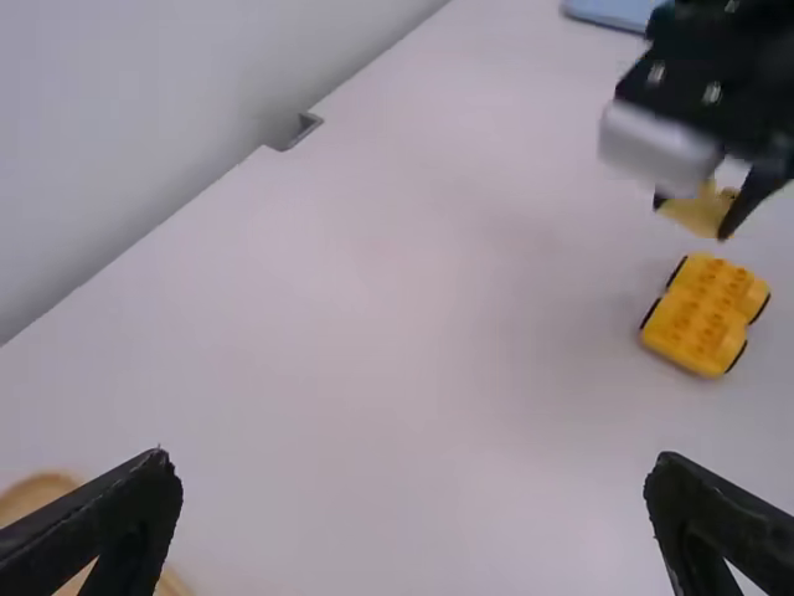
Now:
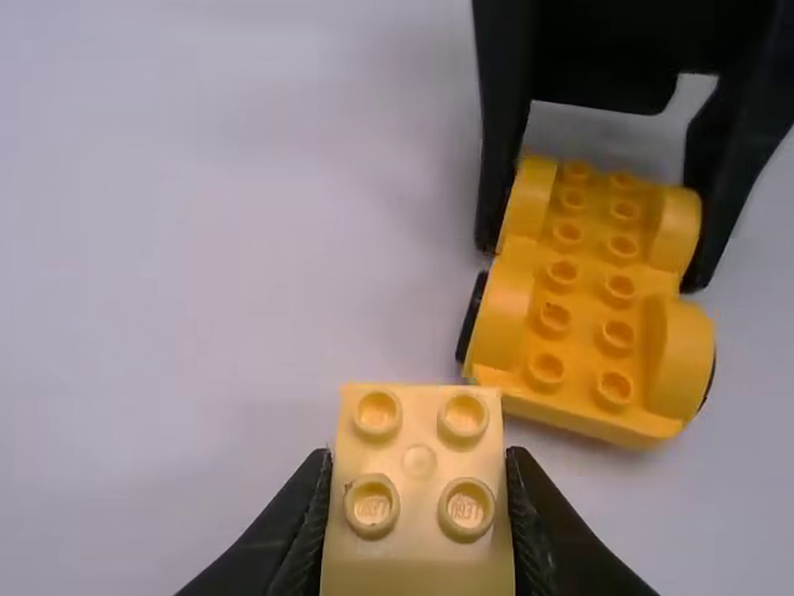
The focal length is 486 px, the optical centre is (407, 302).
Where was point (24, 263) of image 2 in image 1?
[465, 258]
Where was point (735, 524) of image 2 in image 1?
[732, 430]
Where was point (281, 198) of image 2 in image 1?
[569, 251]
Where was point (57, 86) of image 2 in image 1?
[466, 167]
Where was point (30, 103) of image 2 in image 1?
[455, 176]
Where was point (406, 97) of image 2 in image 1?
[641, 205]
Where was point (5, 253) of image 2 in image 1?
[457, 252]
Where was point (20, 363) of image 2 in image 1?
[469, 298]
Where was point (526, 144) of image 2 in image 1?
[701, 247]
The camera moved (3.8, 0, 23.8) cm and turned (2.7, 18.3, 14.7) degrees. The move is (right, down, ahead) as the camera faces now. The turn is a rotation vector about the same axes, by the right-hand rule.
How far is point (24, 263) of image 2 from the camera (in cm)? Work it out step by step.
Match in image 1: (465, 258)
Lens distortion: small
Corrected for the turn = (465, 258) rotated by (-2.7, -18.3, -14.7) degrees = (300, 287)
Disparity in x = 300 - 24 = 276 px
Pixels from centre = 300 - 407 = -107 px
Depth = (focal length * move right - pixels from centre * move ahead) / disparity = (486 * 3.8 - (-107) * 23.8) / 276 = (1846.8 - (-2546.6)) / 276 = 4393.4 / 276 = 15.9 cm
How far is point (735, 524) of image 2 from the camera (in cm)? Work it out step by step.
Match in image 1: (732, 430)
Lens distortion: small
Corrected for the turn = (732, 430) rotated by (-2.7, -18.3, -14.7) degrees = (565, 377)
Disparity in x = 565 - 735 = -170 px
Pixels from centre = 565 - 407 = 158 px
Depth = (focal length * move right - pixels from centre * move ahead) / disparity = (486 * 3.8 - 158 * 23.8) / (-170) = (1846.8 - 3760.4) / (-170) = -1913.6 / (-170) = 11.3 cm
